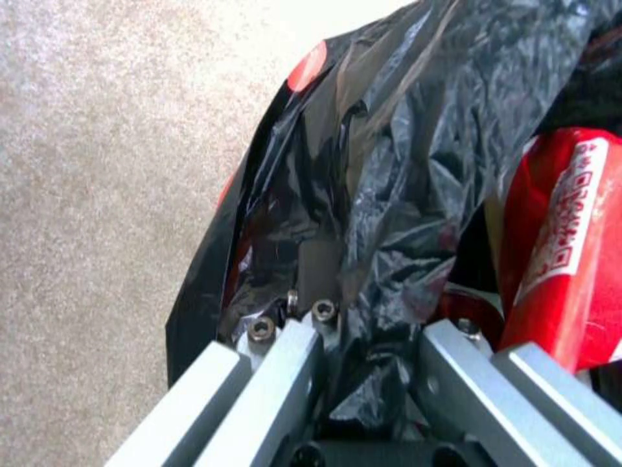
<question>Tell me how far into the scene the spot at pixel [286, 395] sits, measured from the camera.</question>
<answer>68 mm</answer>
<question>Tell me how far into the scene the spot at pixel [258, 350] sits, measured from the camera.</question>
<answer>90 mm</answer>
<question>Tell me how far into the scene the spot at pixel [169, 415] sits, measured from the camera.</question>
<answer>65 mm</answer>
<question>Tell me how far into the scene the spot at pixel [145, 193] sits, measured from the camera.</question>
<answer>374 mm</answer>
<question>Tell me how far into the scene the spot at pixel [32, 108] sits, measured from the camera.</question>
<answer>343 mm</answer>
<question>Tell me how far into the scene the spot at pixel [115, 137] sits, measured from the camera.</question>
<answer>374 mm</answer>
